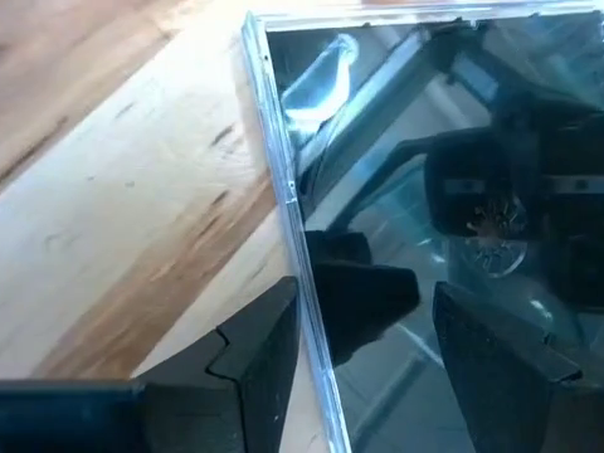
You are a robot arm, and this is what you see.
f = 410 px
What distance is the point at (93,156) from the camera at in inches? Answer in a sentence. By my estimate, the point at (93,156) is 3.3 in from the camera.
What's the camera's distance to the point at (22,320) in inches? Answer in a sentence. The point at (22,320) appears at a camera distance of 3.1 in.
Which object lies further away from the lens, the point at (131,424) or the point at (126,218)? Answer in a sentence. Comparing the point at (131,424) with the point at (126,218), the object at greater depth is the point at (126,218).
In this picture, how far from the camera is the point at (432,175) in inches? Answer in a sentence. The distance between the lens and the point at (432,175) is 4.9 in.
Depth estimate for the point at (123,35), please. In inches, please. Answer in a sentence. The distance from the camera to the point at (123,35) comes out to 3.2 in.
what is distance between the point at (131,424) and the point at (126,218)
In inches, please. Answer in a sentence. The point at (126,218) lies at a distance from the point at (131,424) of about 2.2 in.
